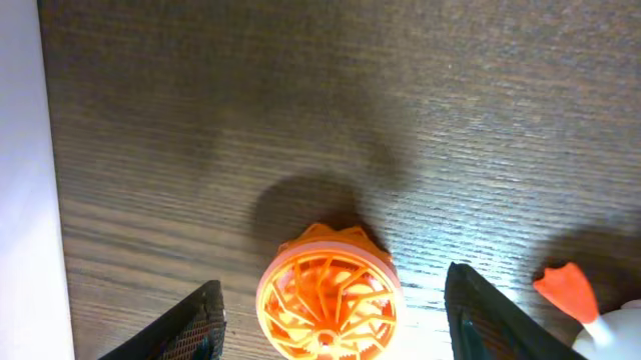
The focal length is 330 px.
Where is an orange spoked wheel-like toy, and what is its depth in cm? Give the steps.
Position in the image: (328, 296)
Edges: (257, 292), (401, 292)
Size in pixels = 401 - 257 = 144 px
True size ≈ 4.9 cm
Depth = focal length · true size / size in pixels = 330 · 4.9 / 144 = 11.2 cm
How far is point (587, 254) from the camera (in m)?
0.120
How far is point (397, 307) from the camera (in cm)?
10.9
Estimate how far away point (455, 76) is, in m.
0.109
